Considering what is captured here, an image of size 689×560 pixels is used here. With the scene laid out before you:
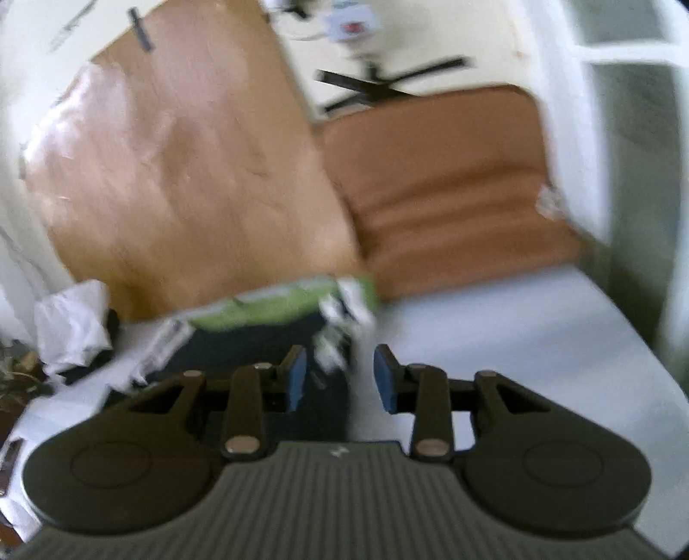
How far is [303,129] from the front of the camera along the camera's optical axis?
18.00 inches

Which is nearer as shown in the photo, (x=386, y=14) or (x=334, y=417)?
(x=334, y=417)

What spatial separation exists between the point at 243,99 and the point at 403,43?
0.274 meters

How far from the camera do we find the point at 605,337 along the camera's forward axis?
17.6 centimetres

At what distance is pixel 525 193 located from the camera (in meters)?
0.417

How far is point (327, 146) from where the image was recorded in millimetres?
455

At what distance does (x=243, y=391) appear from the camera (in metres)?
0.078

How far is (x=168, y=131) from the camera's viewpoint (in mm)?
491

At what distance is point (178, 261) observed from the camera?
22.33 inches

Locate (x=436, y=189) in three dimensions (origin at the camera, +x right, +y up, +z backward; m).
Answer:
(0.127, 0.133, -0.443)

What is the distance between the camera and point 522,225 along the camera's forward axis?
1.376 feet

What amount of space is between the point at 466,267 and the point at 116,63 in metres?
0.776

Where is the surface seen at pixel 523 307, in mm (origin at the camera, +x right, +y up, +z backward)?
(152, -23, -252)

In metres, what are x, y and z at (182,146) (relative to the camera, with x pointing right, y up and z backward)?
(-0.307, 0.247, -0.497)

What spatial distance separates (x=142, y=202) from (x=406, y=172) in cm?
51.5

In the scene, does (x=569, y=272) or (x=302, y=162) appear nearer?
(x=569, y=272)

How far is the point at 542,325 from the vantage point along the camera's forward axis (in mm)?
222

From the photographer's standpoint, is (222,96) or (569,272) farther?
(222,96)

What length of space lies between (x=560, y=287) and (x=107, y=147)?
32.77 inches

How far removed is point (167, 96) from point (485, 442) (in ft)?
2.219

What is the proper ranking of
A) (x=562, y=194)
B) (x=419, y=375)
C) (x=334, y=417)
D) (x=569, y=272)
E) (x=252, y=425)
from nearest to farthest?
1. (x=252, y=425)
2. (x=419, y=375)
3. (x=334, y=417)
4. (x=569, y=272)
5. (x=562, y=194)

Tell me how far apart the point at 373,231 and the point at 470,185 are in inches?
6.33

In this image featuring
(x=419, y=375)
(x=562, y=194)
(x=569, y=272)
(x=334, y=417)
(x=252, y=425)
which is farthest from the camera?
(x=562, y=194)
